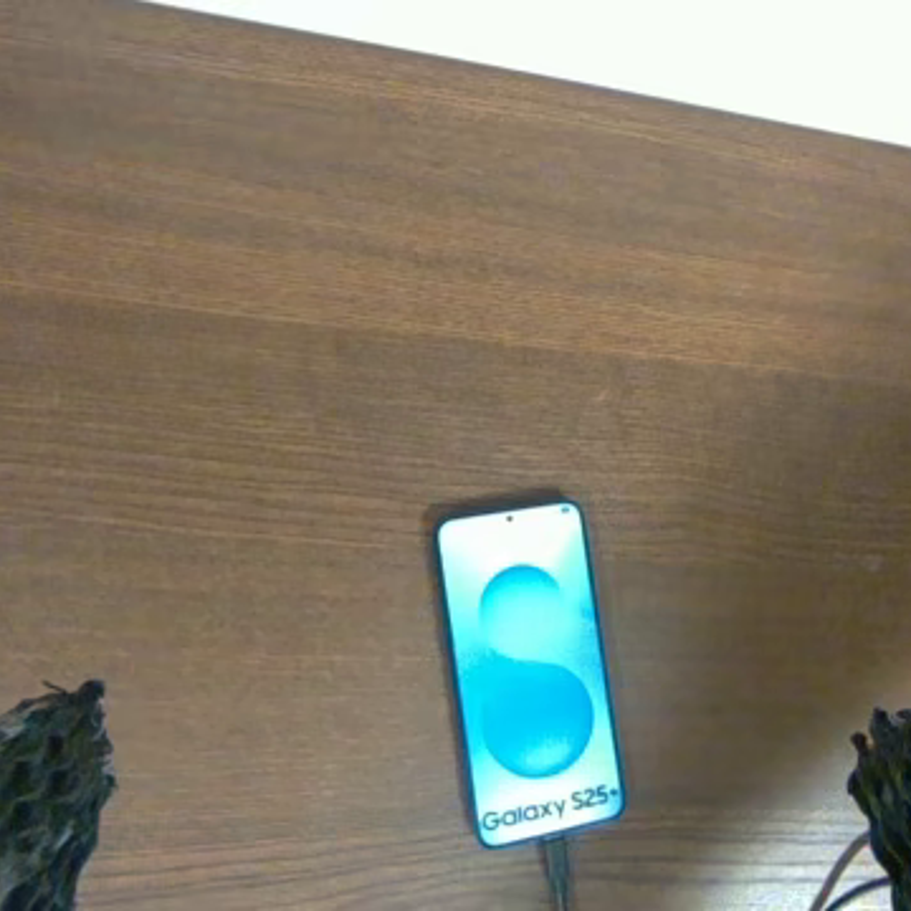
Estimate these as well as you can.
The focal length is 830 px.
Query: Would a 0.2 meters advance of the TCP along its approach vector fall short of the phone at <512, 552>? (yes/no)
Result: yes
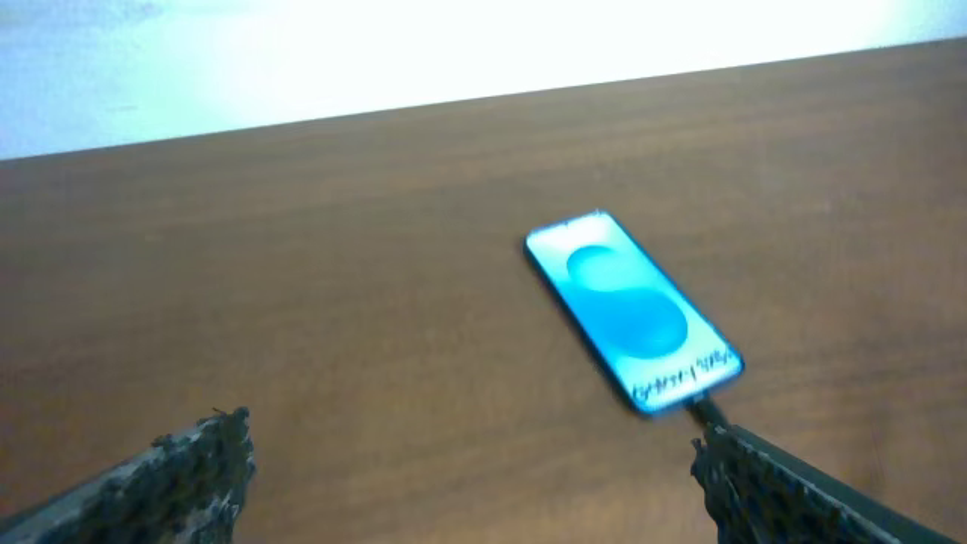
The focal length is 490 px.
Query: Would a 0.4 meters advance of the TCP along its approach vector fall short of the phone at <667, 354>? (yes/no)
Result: no
